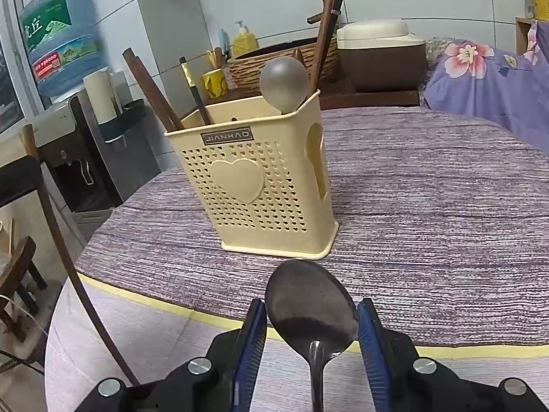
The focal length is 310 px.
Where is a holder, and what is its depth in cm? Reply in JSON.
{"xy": [255, 185], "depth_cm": 27.6}
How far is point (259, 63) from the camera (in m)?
0.780
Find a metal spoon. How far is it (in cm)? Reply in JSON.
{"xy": [311, 307], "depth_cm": 12.7}
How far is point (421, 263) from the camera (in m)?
0.283
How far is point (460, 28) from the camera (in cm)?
92.3
